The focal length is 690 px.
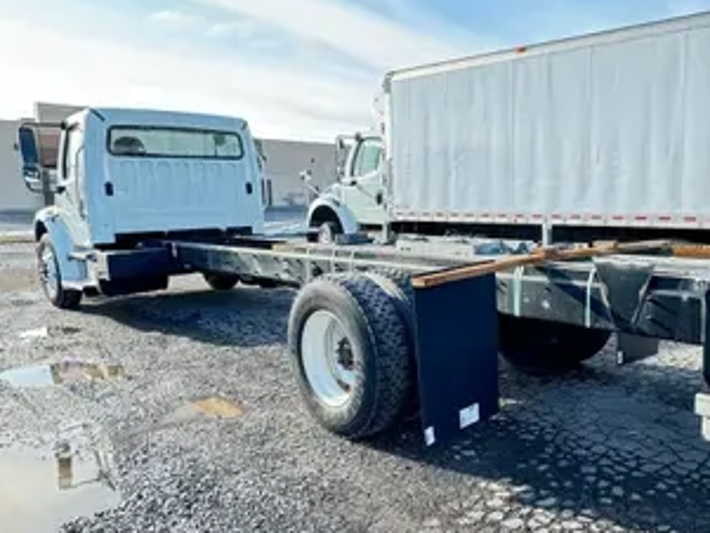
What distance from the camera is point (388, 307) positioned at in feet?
14.8

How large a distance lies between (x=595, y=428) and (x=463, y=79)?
699 centimetres

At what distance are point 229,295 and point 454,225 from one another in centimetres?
368

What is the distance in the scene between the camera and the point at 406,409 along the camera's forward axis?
15.2 feet

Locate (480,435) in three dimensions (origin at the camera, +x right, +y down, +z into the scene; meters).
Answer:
(0.86, 1.17, 4.69)

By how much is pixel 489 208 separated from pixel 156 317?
4757 millimetres

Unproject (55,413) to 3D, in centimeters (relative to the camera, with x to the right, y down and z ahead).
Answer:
(-218, 113, 593)

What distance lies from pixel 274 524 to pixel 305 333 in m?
1.75

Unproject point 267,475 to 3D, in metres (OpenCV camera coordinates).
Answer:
(-0.49, 1.24, 4.32)

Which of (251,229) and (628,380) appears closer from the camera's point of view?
(628,380)

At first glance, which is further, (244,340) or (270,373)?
(244,340)

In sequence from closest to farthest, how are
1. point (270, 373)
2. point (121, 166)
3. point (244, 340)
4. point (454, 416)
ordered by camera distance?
point (454, 416) → point (270, 373) → point (244, 340) → point (121, 166)

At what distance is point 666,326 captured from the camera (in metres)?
3.69

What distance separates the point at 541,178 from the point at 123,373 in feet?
18.4

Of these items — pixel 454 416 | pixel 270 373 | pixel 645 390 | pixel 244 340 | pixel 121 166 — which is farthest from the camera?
pixel 121 166

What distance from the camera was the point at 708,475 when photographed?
3682 millimetres

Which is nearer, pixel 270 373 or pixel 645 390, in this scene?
pixel 645 390

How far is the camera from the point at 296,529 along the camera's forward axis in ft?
11.8

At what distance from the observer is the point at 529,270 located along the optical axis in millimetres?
4663

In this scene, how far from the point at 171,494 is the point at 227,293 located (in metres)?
7.85

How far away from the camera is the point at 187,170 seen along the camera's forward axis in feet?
33.7

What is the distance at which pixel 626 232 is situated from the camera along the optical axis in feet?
27.9

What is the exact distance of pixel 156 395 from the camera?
20.4ft
